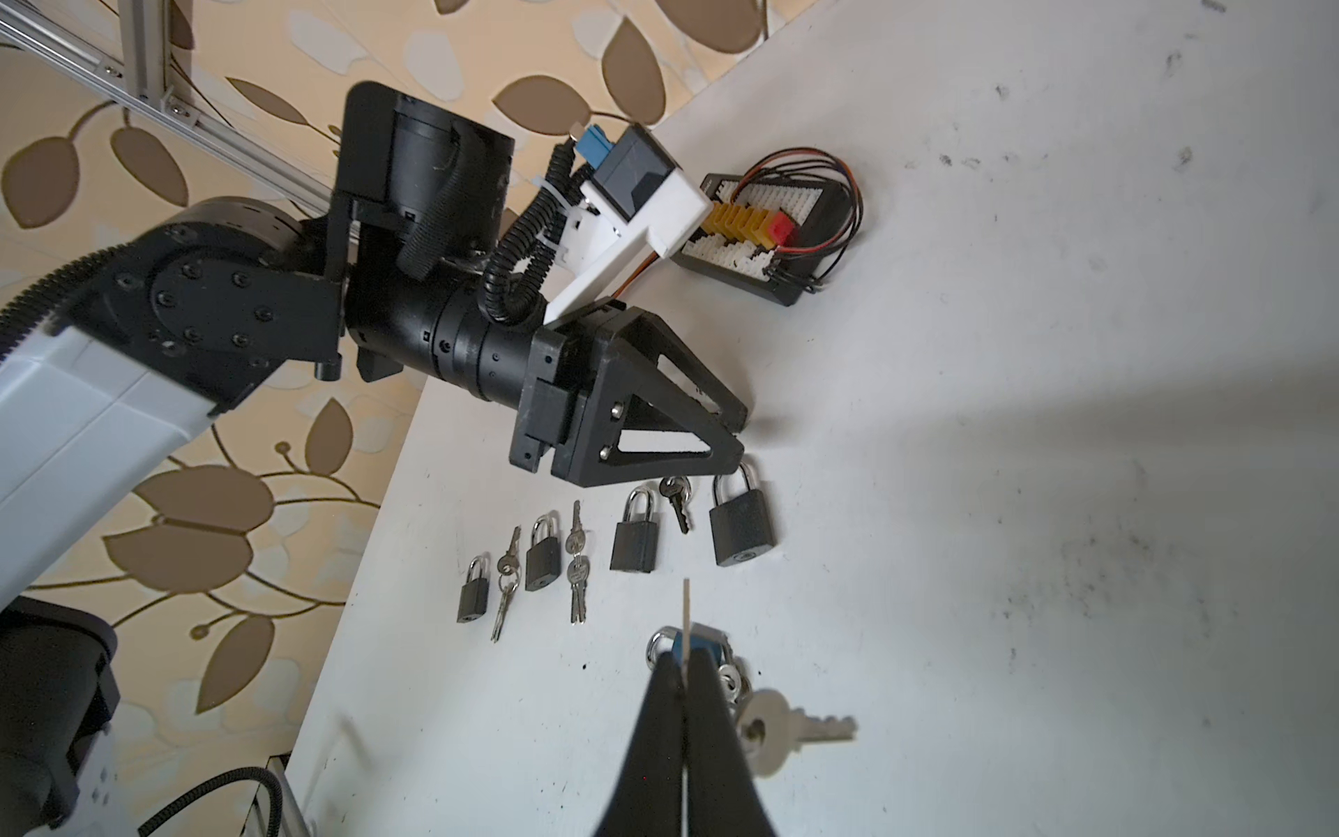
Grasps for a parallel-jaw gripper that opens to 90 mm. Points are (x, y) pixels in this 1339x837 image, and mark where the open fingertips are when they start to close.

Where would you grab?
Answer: [[706, 545], [789, 513]]

